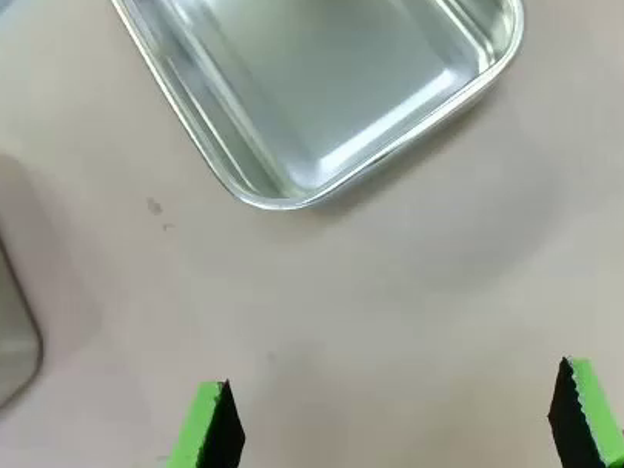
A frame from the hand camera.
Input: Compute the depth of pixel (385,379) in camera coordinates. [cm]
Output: 23.1 centimeters
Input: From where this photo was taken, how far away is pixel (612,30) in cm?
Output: 21.9 centimeters
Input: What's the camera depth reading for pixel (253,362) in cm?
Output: 24.6 centimeters
